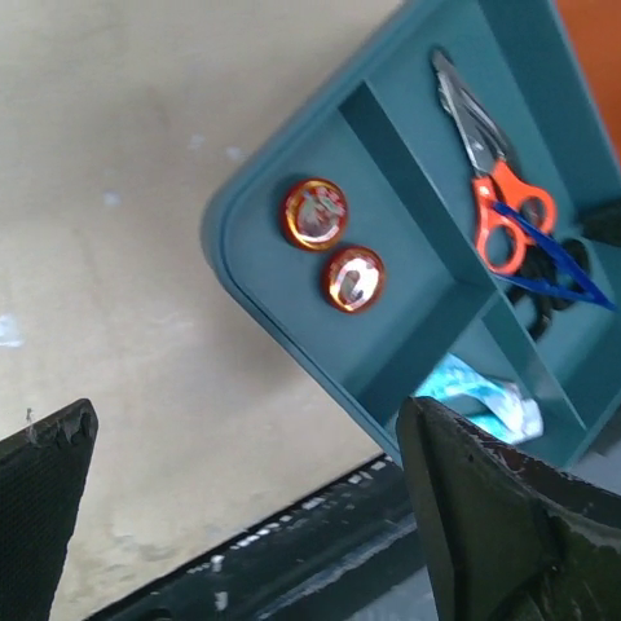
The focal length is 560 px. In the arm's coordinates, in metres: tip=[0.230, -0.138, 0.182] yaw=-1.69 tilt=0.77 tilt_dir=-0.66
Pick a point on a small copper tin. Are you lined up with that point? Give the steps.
Small copper tin: at (356, 268)
Where the gripper would land if lowered straight down: (125, 307)
Gap right in the image: about 0.059 m
Gap up in the image: about 0.031 m
Image right, in the arm's axes = (cos(yaw), sin(yaw)) = (cos(-1.69), sin(-1.69)) = (-0.119, -0.993)
Image up, in the arm's axes = (-sin(yaw), cos(yaw)) = (0.993, -0.119)
Move = gap right * image right + gap up * image up = 0.059 * (-0.119, -0.993) + 0.031 * (0.993, -0.119) = (0.024, -0.062) m
Goal = tip + move = (0.230, -0.138) + (0.024, -0.062) = (0.254, -0.200) m
Distance to move = sqrt(0.024^2 + (-0.062)^2) = 0.066 m
Lined up (within 0.02 m)? 0.066 >= 0.02, so no
